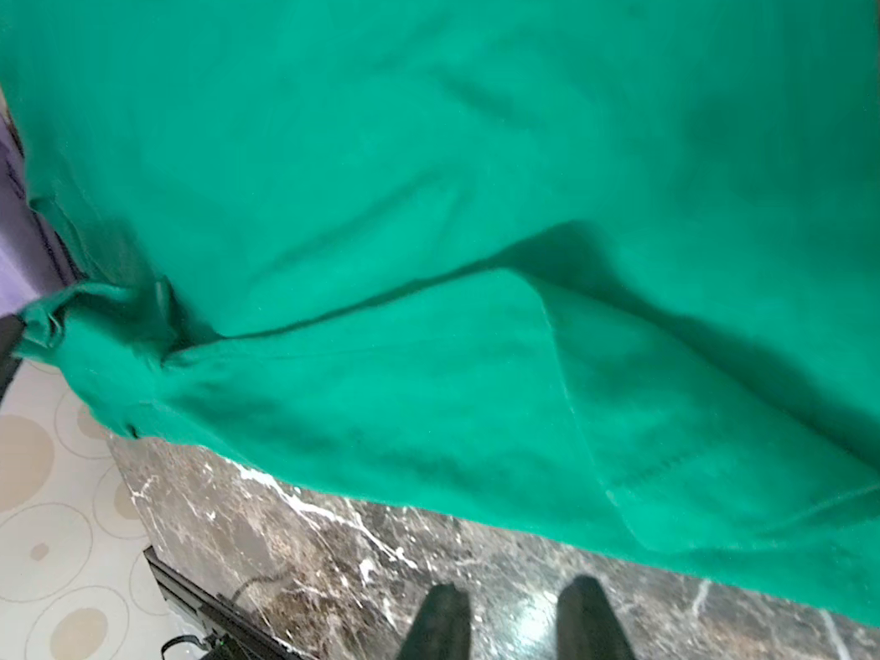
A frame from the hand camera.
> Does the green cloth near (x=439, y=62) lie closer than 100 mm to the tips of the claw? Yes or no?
no
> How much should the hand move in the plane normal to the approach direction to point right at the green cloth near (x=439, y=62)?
left 23 mm / up 69 mm
